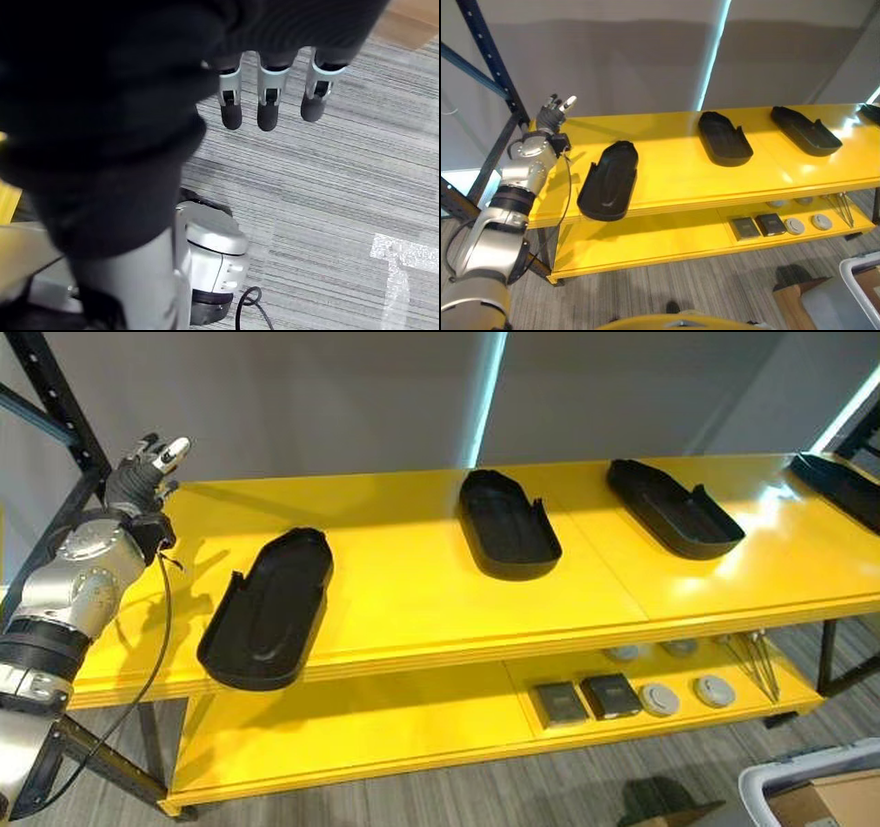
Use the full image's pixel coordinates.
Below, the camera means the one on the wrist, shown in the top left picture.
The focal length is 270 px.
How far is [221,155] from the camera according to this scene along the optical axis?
0.64 metres

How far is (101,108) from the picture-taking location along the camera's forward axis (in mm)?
77

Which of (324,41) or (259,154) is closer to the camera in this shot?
(324,41)

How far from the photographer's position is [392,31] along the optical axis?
0.69 metres

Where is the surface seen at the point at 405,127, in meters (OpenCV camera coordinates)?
(0.474, -0.095, 0.682)

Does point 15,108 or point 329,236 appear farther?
point 329,236

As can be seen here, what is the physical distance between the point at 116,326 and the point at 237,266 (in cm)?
23.6

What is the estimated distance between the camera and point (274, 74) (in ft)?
0.58

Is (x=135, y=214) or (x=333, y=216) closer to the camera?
(x=135, y=214)

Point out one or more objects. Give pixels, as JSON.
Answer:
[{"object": "grey floor", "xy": [381, 192]}]

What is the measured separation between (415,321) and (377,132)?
0.44 metres

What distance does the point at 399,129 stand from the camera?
0.68 meters

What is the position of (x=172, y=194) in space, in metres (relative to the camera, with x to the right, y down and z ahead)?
(-0.018, 0.011, 0.107)

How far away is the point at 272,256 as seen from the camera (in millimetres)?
614

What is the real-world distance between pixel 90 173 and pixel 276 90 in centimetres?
14.4

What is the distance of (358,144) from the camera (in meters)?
0.67

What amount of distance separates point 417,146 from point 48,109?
810mm

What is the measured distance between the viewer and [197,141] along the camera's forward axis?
8.5 centimetres
